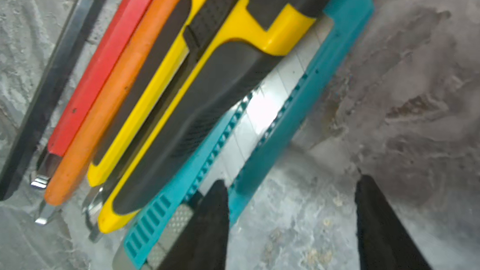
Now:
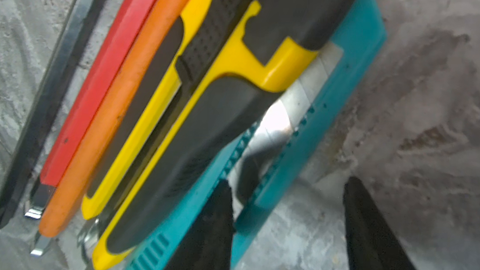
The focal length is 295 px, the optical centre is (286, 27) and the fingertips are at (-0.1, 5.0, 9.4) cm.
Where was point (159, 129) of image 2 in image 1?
[166, 95]
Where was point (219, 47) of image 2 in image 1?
[225, 15]
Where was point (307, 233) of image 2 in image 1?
[300, 198]
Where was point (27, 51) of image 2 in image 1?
[37, 27]
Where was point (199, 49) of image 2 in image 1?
[206, 18]
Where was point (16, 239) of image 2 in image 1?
[19, 212]
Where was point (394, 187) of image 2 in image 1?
[381, 152]
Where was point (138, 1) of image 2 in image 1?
out of view
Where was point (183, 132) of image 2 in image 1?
[189, 95]
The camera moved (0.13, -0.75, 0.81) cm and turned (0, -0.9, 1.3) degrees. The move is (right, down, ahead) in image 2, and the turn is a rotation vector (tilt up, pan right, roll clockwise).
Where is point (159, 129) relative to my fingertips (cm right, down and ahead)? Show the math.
Same point in image 1: (166, 95)
Lens distortion: small, but non-square pixels can throw off triangulation
Depth by eye ~ 9.1 cm
Right of the camera ~ -3.9 cm
Down from the camera ~ 2.9 cm
From the fingertips = (right, down, depth) - fingertips = (-3.9, 2.9, 9.1) - (-0.1, 5.0, 9.4) = (-3.8, -2.1, -0.3) cm
Between the fingers? no
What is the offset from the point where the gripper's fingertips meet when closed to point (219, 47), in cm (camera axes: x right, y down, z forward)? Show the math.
Same point in image 1: (225, 15)
Lens distortion: small, but non-square pixels can throw off triangulation
Depth by eye ~ 7.5 cm
Right of the camera = (x - centre x) * depth / focal length = (219 - 286) * 7.5 / 295 = -1.7 cm
Down from the camera = (y - centre y) * depth / focal length = (47 - 27) * 7.5 / 295 = 0.5 cm
From the fingertips = (right, down, depth) - fingertips = (-1.7, 0.5, 7.5) - (-0.1, 5.0, 9.4) = (-1.6, -4.5, -1.9) cm
Between the fingers? no
